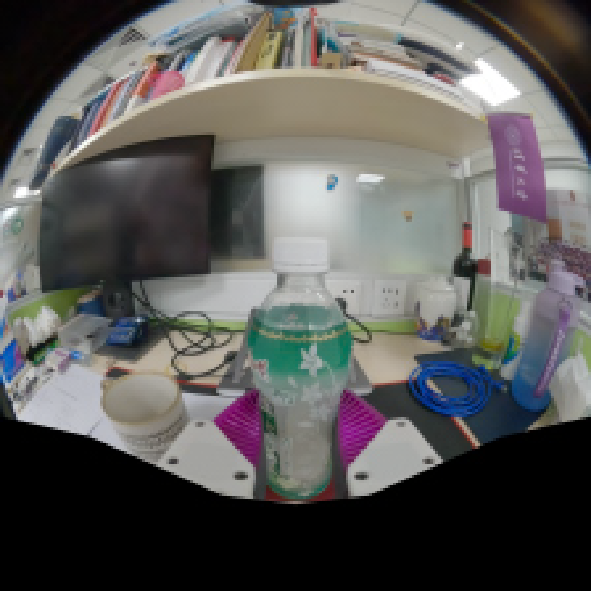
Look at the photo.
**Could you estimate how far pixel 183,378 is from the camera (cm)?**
33.9

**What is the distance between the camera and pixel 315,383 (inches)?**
4.1

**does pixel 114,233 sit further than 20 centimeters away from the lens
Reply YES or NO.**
YES.

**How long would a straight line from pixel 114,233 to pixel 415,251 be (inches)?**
28.2

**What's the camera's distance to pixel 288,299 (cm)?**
11.1

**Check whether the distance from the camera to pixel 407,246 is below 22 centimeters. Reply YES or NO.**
NO.

